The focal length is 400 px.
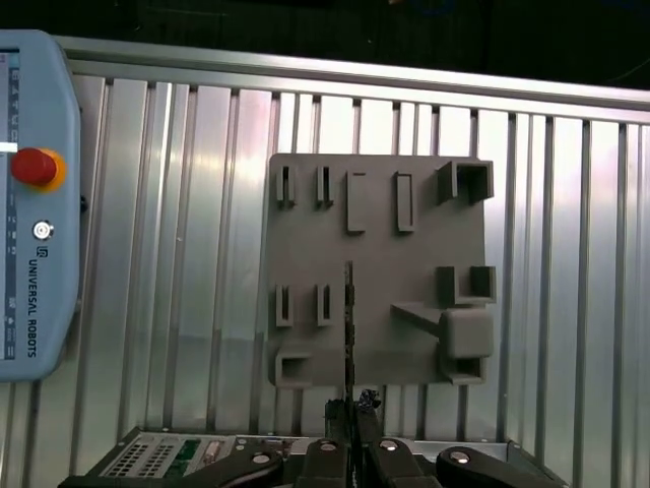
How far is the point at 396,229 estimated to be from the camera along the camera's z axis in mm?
383

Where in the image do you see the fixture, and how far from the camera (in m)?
(376, 203), 0.383 m

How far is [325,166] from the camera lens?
359 mm

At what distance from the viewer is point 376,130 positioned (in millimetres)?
393

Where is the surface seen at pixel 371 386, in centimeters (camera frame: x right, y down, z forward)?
(4.5, 12.9, 37.9)

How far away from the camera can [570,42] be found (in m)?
1.261

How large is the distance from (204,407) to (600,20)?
5.282 feet

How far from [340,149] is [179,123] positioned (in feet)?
0.510

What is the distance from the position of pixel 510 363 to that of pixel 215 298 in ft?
0.955

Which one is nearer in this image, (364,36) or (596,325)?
(596,325)

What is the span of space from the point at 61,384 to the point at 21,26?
128.7 cm

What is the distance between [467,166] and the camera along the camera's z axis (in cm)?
35.7

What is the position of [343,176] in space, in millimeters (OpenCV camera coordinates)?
(19, -69, 381)

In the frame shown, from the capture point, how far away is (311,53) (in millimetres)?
1192

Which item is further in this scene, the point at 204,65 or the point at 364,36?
the point at 364,36

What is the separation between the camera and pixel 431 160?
389 millimetres

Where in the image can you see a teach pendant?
[30, 203]

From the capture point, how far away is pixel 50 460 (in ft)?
1.171

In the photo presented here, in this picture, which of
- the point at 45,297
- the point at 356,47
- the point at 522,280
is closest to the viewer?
the point at 45,297
